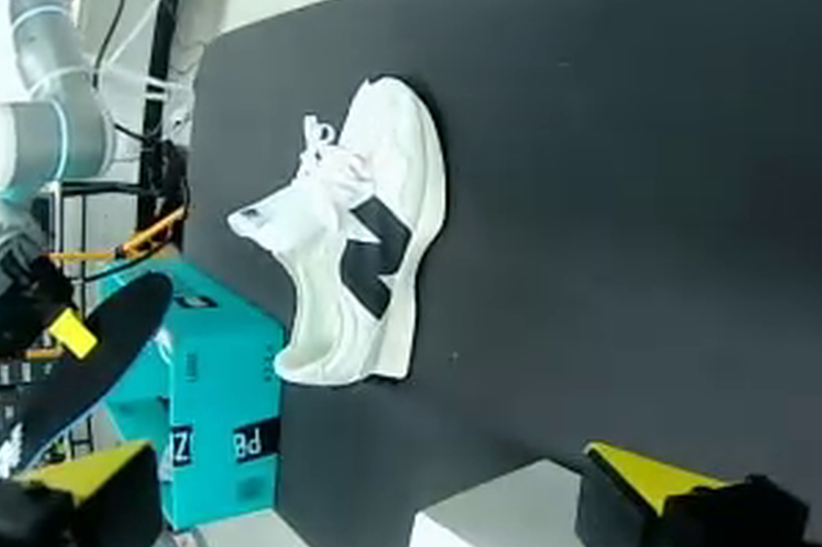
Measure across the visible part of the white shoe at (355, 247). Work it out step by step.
Physical size ~ 25.7 cm
Endpoints: (314, 119), (397, 378)
Size in the image = sqrt((397 - 314)**2 + (378 - 119)**2) = 272 px
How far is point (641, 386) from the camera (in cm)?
36.4
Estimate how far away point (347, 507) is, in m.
0.64
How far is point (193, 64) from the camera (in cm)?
301.9
